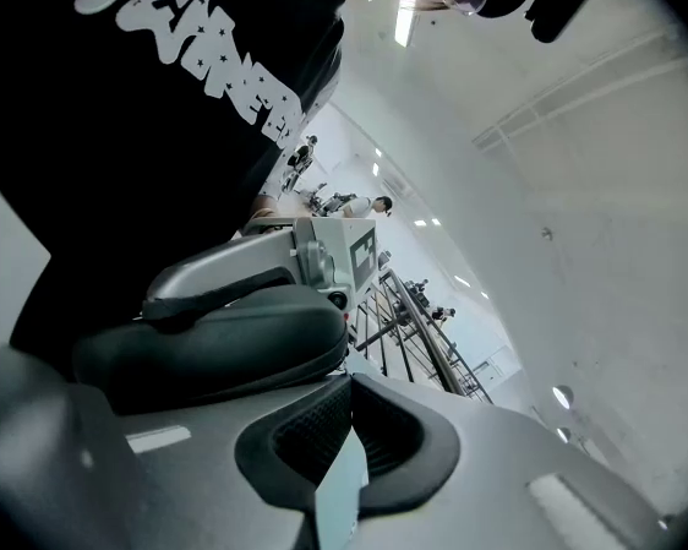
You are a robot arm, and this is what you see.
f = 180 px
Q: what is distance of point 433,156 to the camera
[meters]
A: About 2.58 m.
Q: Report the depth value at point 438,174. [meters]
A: Looks like 2.68 m.
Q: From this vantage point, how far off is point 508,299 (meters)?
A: It's about 2.98 m away.
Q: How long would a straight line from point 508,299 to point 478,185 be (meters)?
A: roughly 2.37 m
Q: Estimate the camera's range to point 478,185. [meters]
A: Depth: 2.48 m.
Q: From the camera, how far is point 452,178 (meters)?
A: It's 2.62 m away.
